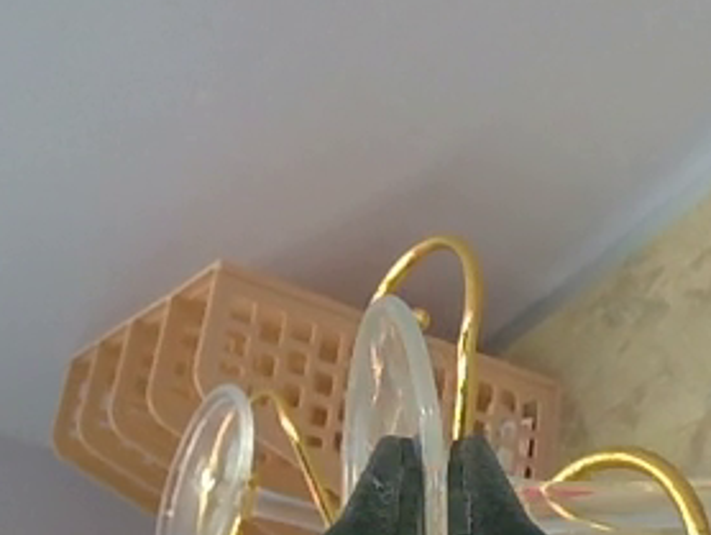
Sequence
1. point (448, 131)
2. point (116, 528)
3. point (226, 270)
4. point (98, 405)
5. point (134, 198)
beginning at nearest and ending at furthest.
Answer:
point (226, 270)
point (448, 131)
point (134, 198)
point (98, 405)
point (116, 528)

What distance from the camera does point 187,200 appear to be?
0.73 meters

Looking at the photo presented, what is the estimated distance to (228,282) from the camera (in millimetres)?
610

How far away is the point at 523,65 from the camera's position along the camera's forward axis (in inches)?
24.68

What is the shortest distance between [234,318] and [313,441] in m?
0.09

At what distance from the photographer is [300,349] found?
62.2 centimetres

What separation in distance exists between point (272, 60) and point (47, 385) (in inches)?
16.91

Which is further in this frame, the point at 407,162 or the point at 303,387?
the point at 407,162

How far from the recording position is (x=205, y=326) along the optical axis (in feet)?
1.96

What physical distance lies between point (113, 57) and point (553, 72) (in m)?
0.27

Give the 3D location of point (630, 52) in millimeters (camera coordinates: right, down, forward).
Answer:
(169, -131, 615)

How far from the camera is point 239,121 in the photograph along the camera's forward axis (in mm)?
666

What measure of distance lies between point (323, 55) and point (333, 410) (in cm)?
21.6

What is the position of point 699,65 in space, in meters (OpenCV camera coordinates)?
(0.215, -0.126, 0.623)

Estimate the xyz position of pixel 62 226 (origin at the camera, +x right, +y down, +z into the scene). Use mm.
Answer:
(-209, -28, 746)

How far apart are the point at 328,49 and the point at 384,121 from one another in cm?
6.6

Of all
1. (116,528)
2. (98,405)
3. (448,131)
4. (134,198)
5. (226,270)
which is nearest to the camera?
(226,270)

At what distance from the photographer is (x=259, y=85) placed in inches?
25.27

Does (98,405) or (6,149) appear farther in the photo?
(98,405)

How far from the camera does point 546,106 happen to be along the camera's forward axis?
2.136 feet

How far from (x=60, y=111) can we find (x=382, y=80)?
0.20 m

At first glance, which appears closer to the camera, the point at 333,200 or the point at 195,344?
the point at 195,344

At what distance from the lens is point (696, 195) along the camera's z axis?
669 mm
